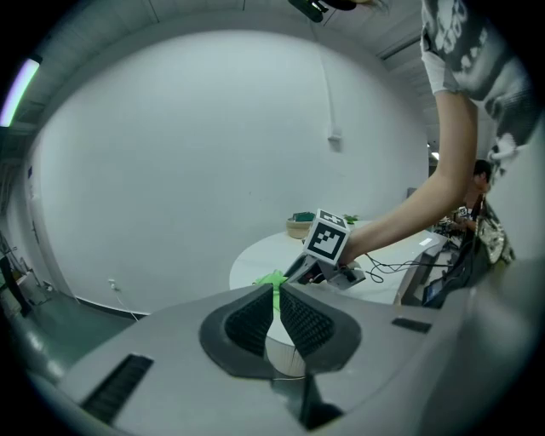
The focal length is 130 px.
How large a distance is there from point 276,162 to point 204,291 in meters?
0.932

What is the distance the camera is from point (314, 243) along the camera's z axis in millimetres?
217

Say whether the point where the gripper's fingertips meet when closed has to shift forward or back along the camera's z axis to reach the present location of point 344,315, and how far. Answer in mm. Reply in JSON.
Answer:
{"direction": "back", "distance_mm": 59}

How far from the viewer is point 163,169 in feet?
1.736

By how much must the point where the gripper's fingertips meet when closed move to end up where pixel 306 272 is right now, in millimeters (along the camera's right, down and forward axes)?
(59, 56, 131)

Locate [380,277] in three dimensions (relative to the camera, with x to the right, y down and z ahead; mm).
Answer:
(327, 180, 307)

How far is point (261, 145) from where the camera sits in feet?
2.042

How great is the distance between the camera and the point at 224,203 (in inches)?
25.48

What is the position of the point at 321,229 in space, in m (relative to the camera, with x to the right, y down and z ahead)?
(0.082, 0.019, 0.213)

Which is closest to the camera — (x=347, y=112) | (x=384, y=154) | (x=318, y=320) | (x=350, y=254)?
(x=318, y=320)

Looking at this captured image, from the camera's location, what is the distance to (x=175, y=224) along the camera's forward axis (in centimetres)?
60.7

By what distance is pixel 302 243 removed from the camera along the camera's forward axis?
0.569m

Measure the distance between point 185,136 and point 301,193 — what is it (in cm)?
71.0

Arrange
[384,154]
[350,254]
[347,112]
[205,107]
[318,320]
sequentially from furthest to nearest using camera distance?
[384,154] > [347,112] > [205,107] > [350,254] > [318,320]

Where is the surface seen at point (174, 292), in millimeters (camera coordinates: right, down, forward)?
(-683, 513, 688)

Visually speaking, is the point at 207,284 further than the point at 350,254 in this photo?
Yes

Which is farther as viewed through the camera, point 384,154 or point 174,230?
point 384,154

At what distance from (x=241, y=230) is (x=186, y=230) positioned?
31.3 cm

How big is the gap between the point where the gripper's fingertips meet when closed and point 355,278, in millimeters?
212

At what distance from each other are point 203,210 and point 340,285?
0.673 metres

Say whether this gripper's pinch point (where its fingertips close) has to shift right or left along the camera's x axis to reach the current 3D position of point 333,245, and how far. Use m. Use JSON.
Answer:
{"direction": "right", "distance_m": 0.095}

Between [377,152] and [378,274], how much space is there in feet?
3.274

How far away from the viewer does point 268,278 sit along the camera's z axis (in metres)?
0.289

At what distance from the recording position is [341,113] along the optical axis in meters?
0.666

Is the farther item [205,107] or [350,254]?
[205,107]

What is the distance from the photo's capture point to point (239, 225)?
0.692m

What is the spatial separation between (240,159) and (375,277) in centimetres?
74.9
